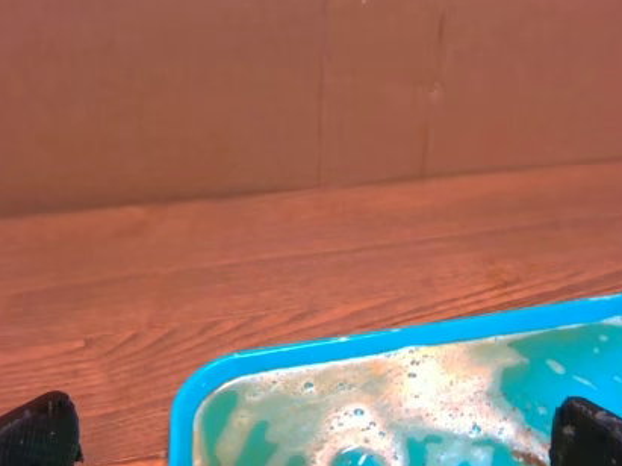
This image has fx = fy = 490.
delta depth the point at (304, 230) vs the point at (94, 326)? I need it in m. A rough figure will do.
0.14 m

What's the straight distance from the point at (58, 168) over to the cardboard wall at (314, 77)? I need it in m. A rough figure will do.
0.31 m

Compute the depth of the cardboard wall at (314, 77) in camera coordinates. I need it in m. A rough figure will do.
0.57 m

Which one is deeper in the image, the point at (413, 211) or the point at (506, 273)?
the point at (413, 211)

